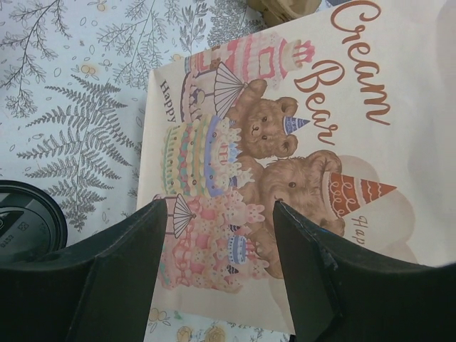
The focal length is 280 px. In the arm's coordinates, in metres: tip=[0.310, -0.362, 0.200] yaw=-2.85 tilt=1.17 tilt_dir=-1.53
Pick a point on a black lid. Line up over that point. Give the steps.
Black lid: at (33, 231)
Where the gripper would land: (171, 215)
Gap right in the image ≈ -0.094 m
Gap up in the image ≈ -0.013 m
Image right, in the arm's axes = (cos(yaw), sin(yaw)) = (cos(-2.85), sin(-2.85)) = (-0.958, -0.287)
Image up, in the arm's axes = (-sin(yaw), cos(yaw)) = (0.287, -0.958)
Move = gap right · image right + gap up · image up = -0.094 · (-0.958, -0.287) + (-0.013) · (0.287, -0.958) = (0.086, 0.039) m
Goal = tip + move = (0.310, -0.362) + (0.086, 0.039) = (0.396, -0.323) m
Length of the move = √(0.086² + 0.039²) = 0.094 m
Already lined up (within 0.02 m)? 0.094 ≥ 0.02, so no
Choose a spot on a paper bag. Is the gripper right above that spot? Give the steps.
Paper bag: at (322, 113)
Where the gripper would land: (171, 215)
Gap right in the image ≈ 0.056 m
Gap up in the image ≈ 0.056 m
Image right, in the arm's axes = (cos(yaw), sin(yaw)) = (cos(-2.85), sin(-2.85)) = (-0.958, -0.287)
Image up, in the arm's axes = (-sin(yaw), cos(yaw)) = (0.287, -0.958)
Move = gap right · image right + gap up · image up = 0.056 · (-0.958, -0.287) + 0.056 · (0.287, -0.958) = (-0.038, -0.070) m
Goal = tip + move = (0.310, -0.362) + (-0.038, -0.070) = (0.272, -0.432) m
Length of the move = √((-0.038)² + (-0.070)²) = 0.080 m
Lined up (within 0.02 m)? 0.080 ≥ 0.02, so no
